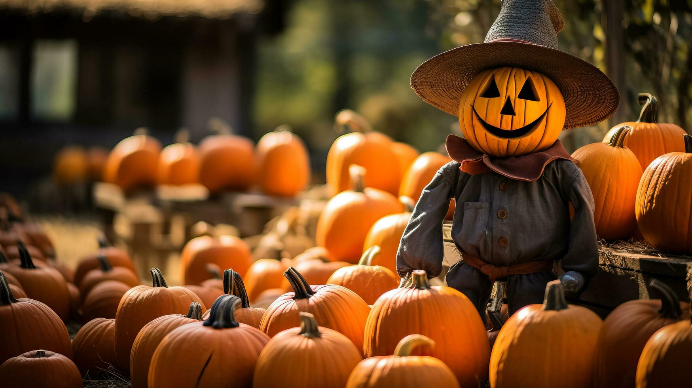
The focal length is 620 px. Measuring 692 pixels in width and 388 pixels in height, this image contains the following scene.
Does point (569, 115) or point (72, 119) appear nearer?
point (569, 115)

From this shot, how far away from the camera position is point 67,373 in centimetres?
216

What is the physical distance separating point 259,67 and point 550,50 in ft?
98.9

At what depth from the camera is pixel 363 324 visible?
92.9 inches

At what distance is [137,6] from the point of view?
9.46 m

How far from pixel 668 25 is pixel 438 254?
228cm

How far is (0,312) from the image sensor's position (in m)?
2.40

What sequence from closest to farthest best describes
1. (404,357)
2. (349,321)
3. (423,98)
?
1. (404,357)
2. (349,321)
3. (423,98)

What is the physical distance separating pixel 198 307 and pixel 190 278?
178 cm

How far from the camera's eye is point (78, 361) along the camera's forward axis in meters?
2.60

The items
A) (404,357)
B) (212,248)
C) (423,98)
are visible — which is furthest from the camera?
(212,248)

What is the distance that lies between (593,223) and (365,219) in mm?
1635

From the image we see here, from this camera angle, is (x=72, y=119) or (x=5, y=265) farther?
(x=72, y=119)

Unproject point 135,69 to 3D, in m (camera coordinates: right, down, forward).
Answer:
(-3.94, -2.32, 11.53)

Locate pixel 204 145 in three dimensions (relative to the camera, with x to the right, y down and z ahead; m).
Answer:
(-1.51, -0.52, 6.57)

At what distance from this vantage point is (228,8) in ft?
30.9

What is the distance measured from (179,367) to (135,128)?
34.6 feet

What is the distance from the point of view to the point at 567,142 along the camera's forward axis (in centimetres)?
400

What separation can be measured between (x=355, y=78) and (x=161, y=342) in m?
29.4

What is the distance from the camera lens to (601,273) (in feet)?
7.84

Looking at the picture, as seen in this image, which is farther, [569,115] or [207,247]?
[207,247]

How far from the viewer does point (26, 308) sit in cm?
246

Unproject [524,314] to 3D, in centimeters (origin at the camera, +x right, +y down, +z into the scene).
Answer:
(56, 37, 192)
